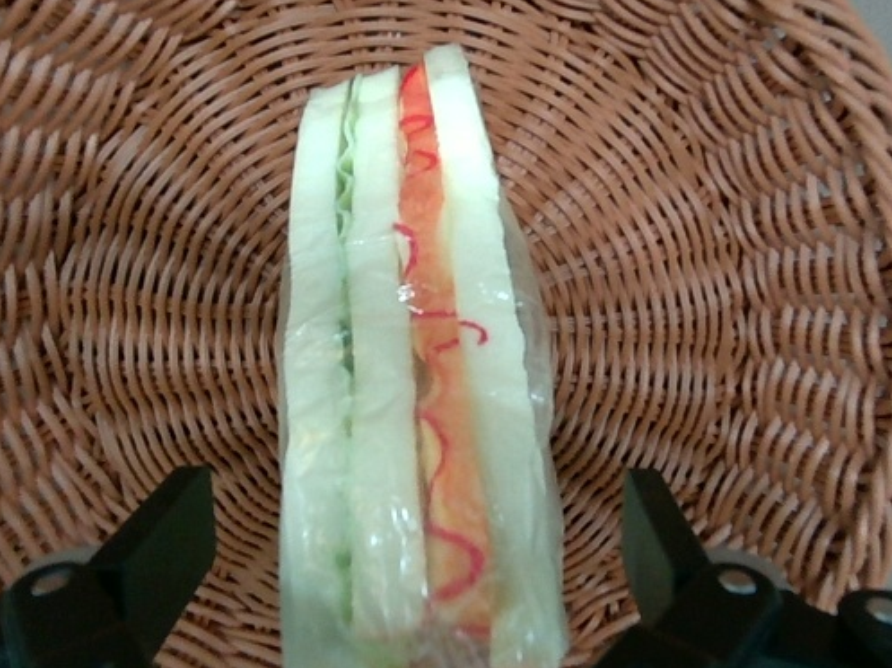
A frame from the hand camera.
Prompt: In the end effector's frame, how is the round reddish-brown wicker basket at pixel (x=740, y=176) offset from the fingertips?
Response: Right 0.092 meters, up 0.068 meters and forward 0.057 meters.

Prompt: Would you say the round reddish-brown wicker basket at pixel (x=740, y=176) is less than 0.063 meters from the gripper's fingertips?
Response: No.

